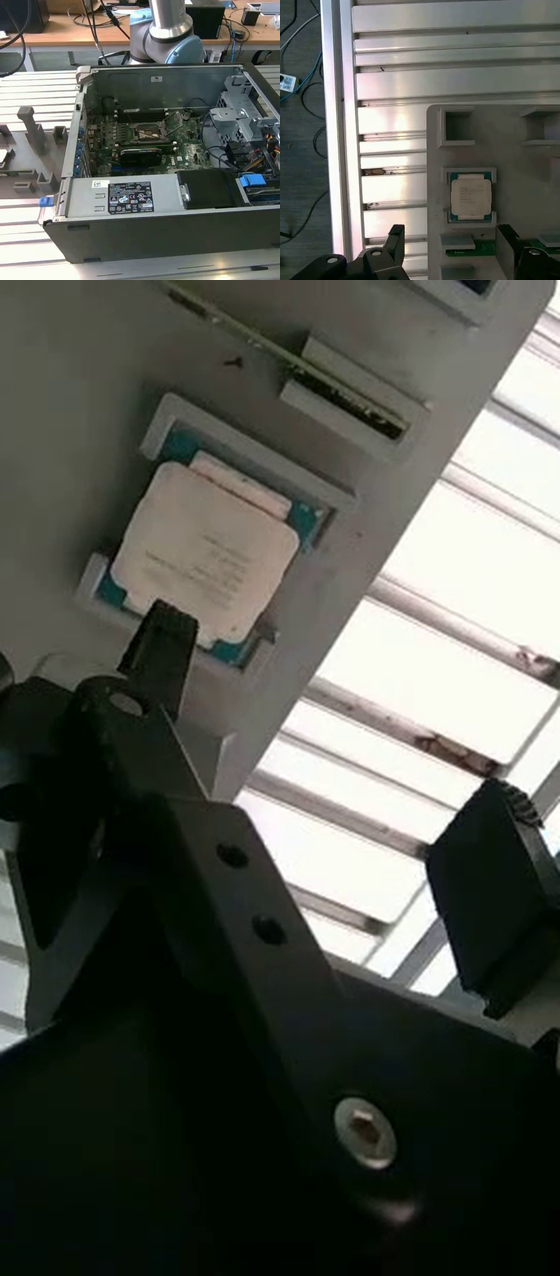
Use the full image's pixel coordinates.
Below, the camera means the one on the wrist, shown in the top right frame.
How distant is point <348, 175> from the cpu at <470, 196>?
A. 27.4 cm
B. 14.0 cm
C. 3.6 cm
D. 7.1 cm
B. 14.0 cm
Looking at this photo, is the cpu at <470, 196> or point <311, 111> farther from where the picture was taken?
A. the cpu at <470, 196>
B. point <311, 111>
B. point <311, 111>
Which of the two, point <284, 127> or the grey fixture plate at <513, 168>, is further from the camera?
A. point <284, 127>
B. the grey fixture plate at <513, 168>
A. point <284, 127>
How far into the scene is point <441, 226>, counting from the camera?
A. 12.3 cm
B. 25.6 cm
B. 25.6 cm
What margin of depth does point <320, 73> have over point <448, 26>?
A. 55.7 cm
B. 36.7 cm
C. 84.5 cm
C. 84.5 cm
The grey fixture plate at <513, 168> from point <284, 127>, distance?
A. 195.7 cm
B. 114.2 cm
B. 114.2 cm
